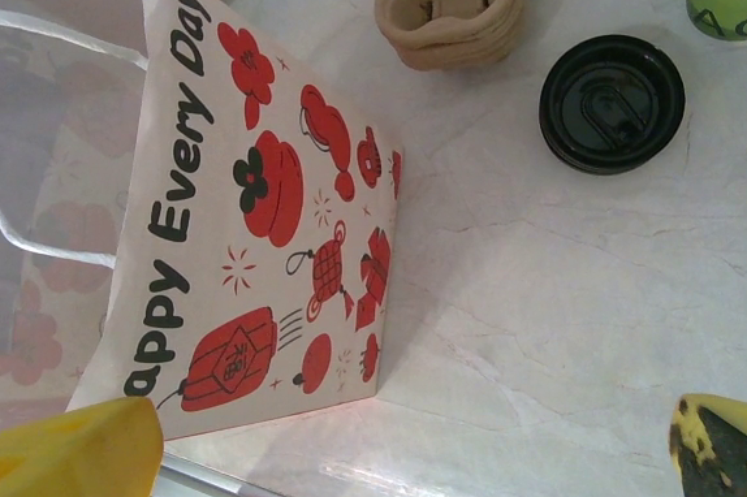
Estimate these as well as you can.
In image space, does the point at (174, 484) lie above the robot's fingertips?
No.
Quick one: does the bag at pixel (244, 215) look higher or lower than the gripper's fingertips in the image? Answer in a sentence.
The bag at pixel (244, 215) is higher in the image.
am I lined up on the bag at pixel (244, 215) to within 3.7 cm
no
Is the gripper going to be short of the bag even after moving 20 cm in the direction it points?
no
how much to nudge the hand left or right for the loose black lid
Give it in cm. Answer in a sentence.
It's 13.9 cm to the right.
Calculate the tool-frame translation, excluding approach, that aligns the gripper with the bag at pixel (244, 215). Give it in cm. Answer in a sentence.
Move 7.6 cm to the left and 2.5 cm down.
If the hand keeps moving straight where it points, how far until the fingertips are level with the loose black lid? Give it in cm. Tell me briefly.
28.8 cm or so.
